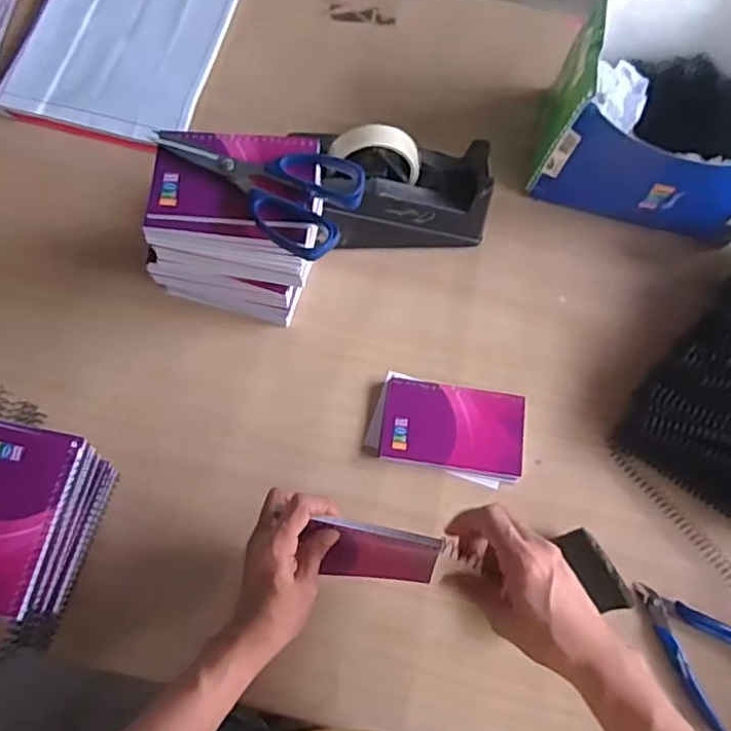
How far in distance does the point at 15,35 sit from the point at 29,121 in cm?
14.9

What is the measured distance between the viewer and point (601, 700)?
1.309 ft

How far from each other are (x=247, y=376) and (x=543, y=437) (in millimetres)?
293

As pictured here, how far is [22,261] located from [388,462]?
17.70 inches

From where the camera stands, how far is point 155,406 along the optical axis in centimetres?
59.9

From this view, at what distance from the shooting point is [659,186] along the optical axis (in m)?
0.649

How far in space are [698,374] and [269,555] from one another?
42.3 centimetres

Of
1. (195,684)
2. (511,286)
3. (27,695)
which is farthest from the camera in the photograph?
(27,695)

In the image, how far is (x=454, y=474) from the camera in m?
0.610

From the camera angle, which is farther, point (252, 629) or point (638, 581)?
point (638, 581)

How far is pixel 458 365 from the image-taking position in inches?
26.01

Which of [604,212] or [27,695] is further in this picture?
[27,695]

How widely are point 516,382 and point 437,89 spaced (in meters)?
0.399

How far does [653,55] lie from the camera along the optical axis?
0.739 meters

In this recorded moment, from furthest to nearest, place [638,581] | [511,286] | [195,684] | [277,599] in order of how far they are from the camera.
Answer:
1. [511,286]
2. [638,581]
3. [277,599]
4. [195,684]

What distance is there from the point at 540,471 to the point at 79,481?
1.358 ft

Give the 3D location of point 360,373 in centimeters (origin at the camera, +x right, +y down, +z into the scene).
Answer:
(-0.7, 1.0, 64.7)

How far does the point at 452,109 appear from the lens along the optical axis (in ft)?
2.680

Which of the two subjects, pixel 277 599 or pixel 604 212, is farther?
pixel 604 212

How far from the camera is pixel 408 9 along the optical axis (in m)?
0.832

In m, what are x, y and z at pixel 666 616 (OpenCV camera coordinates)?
(0.266, 0.224, 0.580)

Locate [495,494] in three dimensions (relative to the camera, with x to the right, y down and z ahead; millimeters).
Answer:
(120, 122, 608)

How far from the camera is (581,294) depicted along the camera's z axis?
69.4cm
